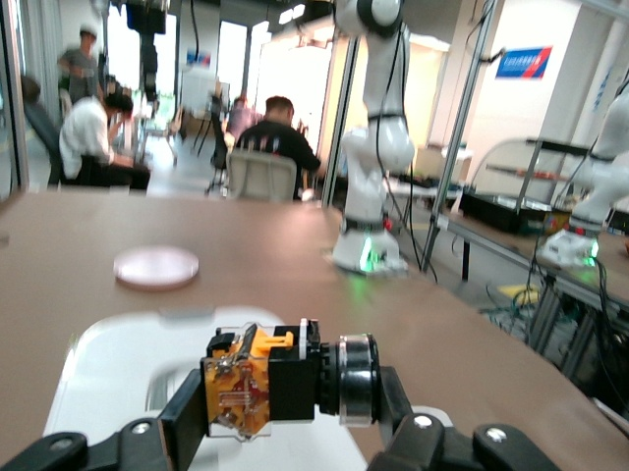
(1) Which sits further from the lens, the spot at pixel 312,289 or the spot at pixel 99,303?
Solution: The spot at pixel 312,289
(2) From this vantage point, how far off is the spot at pixel 332,254?
Solution: 1182 mm
(3) depth of the spot at pixel 603,435
Solution: 611 mm
(4) I need to know which of the spot at pixel 268,213 and the spot at pixel 391,237 is farther from the camera.
Solution: The spot at pixel 268,213
(5) Estimate depth: the spot at pixel 467,320.
Solution: 918 mm
